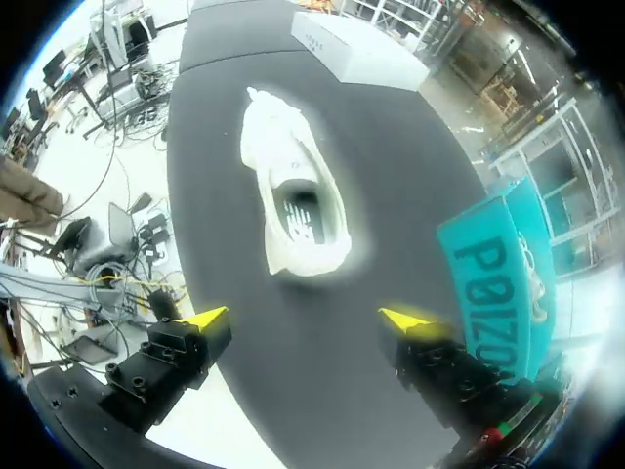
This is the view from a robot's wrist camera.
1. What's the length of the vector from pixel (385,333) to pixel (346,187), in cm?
Straight line: 25.5 centimeters.
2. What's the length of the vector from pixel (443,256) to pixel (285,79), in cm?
Straight line: 49.1 centimeters.
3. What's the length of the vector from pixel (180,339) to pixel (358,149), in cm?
Straight line: 36.7 centimeters.
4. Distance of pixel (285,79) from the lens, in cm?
Close to 36.3 centimeters.
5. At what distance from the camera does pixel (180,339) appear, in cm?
It's roughly 6.3 centimeters from the lens.
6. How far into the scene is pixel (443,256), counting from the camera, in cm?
Roughly 31.4 centimeters.
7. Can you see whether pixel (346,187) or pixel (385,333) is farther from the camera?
Pixel (346,187) is further.
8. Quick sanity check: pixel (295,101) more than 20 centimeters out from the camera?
yep
